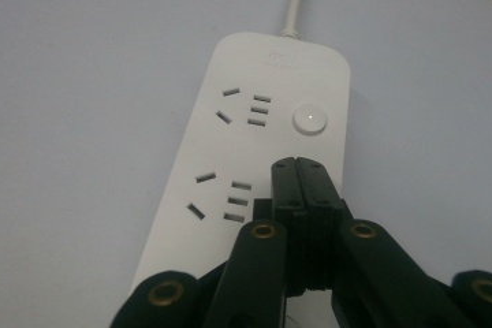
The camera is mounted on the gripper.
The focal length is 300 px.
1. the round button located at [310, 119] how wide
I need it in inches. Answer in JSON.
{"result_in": 0.6}
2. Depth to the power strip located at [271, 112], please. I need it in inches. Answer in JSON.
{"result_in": 5.1}
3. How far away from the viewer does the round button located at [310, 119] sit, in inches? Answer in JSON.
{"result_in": 5.0}
